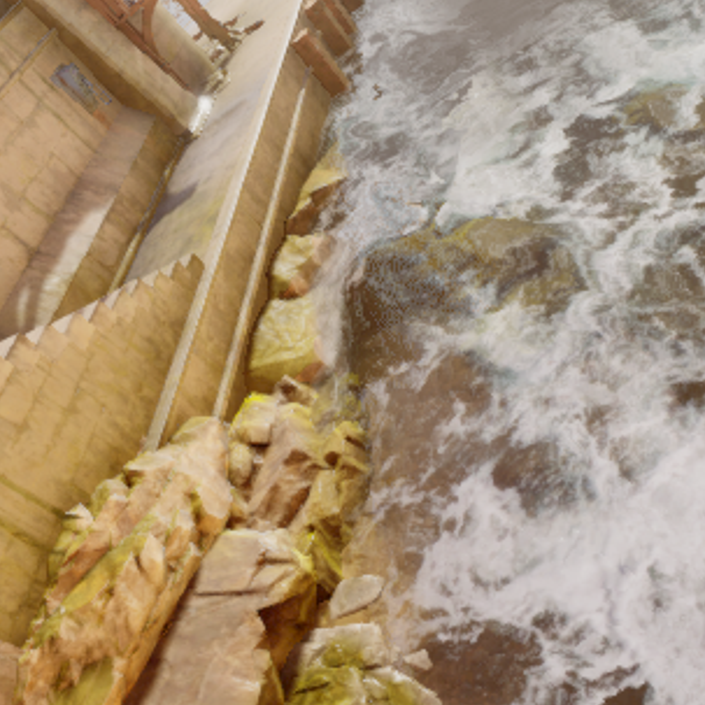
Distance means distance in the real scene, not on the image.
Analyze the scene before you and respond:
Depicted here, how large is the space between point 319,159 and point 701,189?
25.7 ft

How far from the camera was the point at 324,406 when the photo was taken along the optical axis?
9.34 meters

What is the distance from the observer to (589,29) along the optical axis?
42.1 ft

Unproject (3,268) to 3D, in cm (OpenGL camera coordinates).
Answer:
(-512, 127, -1082)

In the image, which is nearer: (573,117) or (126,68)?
(573,117)

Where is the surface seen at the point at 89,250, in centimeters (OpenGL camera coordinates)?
(-421, 169, -1177)

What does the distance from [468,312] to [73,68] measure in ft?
28.7

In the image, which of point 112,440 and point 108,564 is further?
point 112,440

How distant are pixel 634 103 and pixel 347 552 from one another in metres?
7.24

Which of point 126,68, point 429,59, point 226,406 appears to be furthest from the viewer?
point 429,59

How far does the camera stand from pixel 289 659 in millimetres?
7160

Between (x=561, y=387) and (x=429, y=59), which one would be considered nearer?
(x=561, y=387)

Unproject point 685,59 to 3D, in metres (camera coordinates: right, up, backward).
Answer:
(4.62, 4.11, -10.01)

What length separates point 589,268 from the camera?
8674 mm

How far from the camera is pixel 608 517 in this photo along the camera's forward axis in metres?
6.76

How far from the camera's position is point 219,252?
1047 centimetres

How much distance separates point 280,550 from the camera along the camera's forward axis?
7508mm

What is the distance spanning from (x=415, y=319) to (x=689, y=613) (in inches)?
205

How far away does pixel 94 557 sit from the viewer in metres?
7.21

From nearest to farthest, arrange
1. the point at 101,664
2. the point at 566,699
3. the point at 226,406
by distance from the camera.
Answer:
the point at 566,699 < the point at 101,664 < the point at 226,406

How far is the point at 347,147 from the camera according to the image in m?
14.4

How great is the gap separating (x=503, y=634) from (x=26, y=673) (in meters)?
4.04

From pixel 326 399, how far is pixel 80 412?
2.97 m
